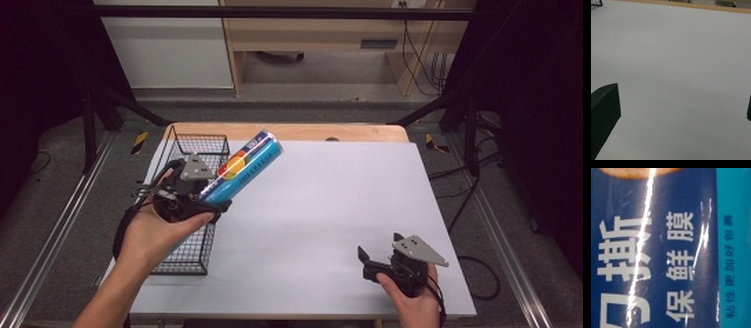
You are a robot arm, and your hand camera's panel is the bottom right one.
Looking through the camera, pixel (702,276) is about 66 mm away.
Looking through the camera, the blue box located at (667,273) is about 65 mm away.
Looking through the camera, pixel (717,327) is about 64 mm away.
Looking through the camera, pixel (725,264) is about 68 mm away.
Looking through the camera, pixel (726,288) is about 67 mm away.
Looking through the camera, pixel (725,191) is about 71 mm away.
